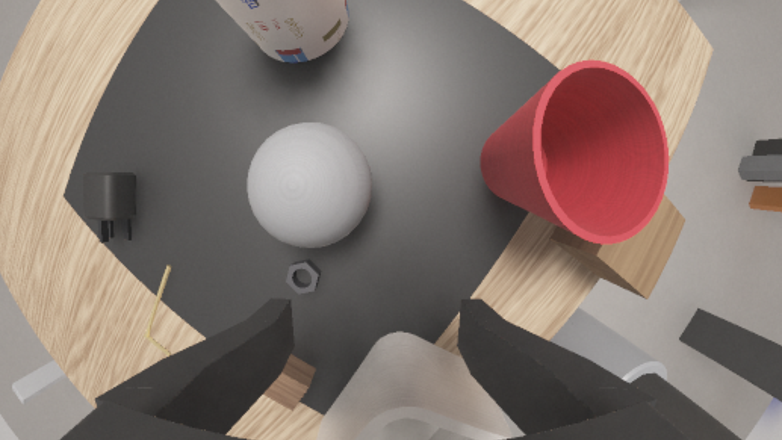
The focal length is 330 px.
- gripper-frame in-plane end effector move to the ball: 3 centimeters left / 5 centimeters up
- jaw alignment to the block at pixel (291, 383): 6 centimeters left / 8 centimeters down
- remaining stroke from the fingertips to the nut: 9 centimeters
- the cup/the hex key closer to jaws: The cup
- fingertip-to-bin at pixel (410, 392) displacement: 2 centimeters right / 5 centimeters down / 2 centimeters forward
